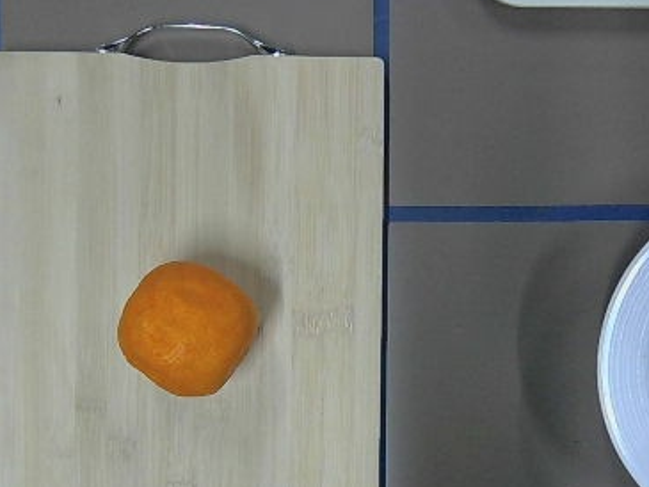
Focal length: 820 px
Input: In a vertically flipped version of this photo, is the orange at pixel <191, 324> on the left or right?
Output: Left.
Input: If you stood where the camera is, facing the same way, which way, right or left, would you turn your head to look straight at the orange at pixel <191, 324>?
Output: Left.
